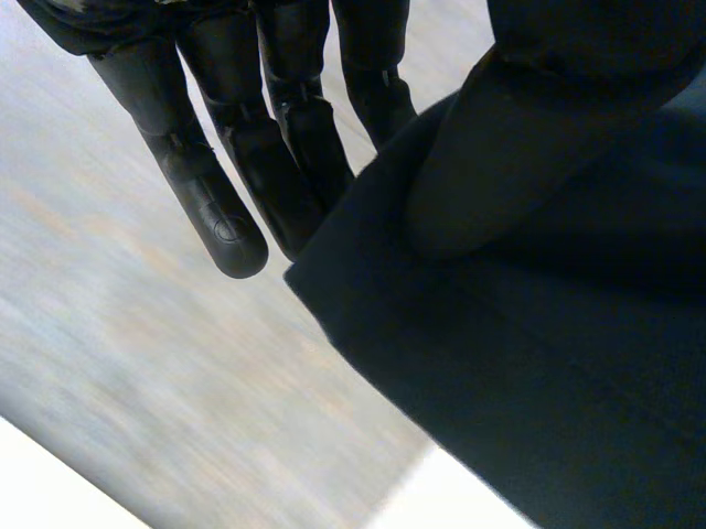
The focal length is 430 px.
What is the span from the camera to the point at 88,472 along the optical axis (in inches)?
21.55

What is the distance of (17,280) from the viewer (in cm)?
53.9

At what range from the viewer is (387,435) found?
58.2 cm

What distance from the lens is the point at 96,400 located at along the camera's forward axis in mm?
548

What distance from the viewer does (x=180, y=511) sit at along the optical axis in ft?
1.832

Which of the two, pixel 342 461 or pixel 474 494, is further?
pixel 342 461

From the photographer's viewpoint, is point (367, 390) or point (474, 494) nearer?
point (474, 494)

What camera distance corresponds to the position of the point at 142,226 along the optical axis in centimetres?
55.2

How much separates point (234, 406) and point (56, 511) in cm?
23.9

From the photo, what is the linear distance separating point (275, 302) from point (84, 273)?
24.3cm

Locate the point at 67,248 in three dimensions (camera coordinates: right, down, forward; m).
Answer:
(-0.362, -0.025, 0.544)

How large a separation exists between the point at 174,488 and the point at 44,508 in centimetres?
14.7

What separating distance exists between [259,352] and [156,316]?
5.50 inches

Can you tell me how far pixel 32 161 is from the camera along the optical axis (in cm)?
54.0

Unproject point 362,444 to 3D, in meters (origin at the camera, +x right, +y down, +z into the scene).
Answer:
(0.011, 0.237, 0.579)

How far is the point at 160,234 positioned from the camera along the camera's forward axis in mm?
554

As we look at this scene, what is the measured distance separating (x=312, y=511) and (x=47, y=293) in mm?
444

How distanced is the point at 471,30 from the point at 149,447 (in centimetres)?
70.5

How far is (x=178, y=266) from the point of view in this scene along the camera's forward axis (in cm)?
55.6

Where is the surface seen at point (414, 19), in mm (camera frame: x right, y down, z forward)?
(82, -339, 584)
